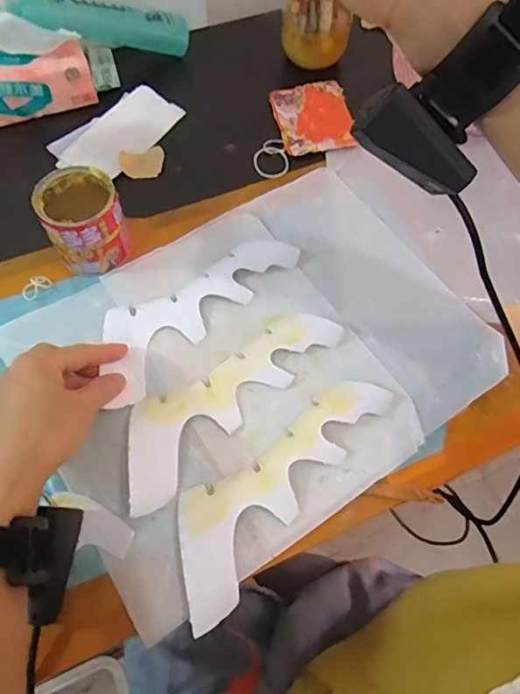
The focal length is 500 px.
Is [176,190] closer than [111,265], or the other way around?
[111,265]

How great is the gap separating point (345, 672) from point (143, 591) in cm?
15.6

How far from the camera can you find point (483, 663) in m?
0.270

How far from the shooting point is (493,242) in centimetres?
47.8

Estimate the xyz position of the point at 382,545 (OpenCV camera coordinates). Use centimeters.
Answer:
(24.8, 39.9, 101.1)

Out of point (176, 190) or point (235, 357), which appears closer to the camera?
point (235, 357)

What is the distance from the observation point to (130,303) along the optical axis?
438mm

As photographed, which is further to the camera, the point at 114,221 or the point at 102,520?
the point at 114,221

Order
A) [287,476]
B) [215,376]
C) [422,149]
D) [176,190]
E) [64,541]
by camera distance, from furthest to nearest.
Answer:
[176,190] > [215,376] > [287,476] > [64,541] > [422,149]

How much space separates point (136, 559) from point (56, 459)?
0.311 ft

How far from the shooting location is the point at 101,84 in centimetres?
56.7

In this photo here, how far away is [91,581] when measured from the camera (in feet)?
1.144

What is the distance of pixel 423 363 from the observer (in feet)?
1.389

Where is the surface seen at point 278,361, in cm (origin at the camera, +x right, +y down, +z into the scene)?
(1.6, 1.2, 41.5)

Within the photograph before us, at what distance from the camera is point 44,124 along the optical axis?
544 millimetres

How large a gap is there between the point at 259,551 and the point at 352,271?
255mm

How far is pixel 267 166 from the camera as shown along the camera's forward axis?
523 millimetres

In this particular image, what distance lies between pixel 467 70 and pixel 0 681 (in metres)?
0.378

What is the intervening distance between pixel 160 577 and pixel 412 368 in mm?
253

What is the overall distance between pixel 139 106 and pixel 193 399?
34.3 centimetres

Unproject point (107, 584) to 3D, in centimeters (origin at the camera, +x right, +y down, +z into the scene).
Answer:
(-10.7, 16.5, 35.0)

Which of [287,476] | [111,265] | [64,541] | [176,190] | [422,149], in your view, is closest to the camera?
[422,149]

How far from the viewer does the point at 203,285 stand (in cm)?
44.4
